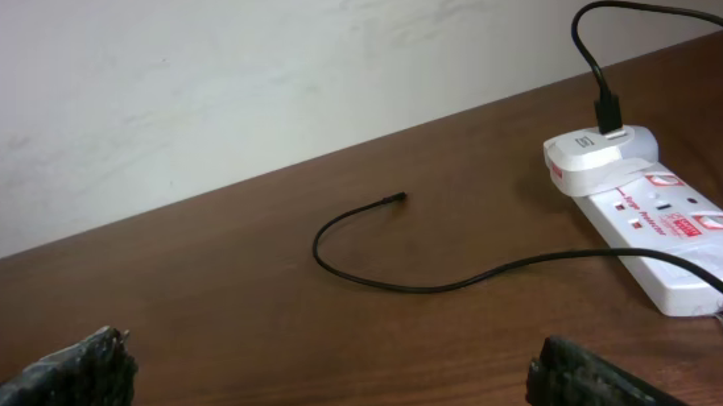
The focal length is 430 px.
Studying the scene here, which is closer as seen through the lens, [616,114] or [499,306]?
[499,306]

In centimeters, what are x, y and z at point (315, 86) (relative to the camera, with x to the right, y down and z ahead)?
(-6.3, -16.0, 58.1)

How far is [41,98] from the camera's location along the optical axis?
58.1 centimetres

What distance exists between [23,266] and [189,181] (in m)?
0.314

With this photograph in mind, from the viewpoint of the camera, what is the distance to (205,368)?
1.129ft

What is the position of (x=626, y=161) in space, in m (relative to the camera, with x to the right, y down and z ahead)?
(0.191, -0.030, 0.320)

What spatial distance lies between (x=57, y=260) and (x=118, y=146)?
204mm

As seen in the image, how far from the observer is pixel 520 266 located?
13.06 inches

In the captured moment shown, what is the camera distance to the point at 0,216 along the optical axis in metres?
0.683

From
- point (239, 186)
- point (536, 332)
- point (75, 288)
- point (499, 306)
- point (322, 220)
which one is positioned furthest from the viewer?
point (239, 186)

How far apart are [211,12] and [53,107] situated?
283mm

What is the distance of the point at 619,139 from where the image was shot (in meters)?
0.324

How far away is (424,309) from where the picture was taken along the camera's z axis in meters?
0.326

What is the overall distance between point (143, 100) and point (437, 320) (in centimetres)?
51.0

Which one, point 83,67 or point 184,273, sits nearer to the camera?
point 184,273

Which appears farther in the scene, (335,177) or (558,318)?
(335,177)

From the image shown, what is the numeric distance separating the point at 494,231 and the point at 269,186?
1.113ft

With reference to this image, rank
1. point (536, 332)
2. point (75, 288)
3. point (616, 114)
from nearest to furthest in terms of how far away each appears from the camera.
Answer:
point (536, 332), point (616, 114), point (75, 288)

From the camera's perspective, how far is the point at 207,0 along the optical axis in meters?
0.521

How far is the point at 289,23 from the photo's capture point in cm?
53.7

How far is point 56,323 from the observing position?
0.479m

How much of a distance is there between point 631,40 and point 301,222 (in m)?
0.477

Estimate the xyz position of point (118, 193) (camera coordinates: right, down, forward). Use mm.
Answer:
(-392, -16, 664)
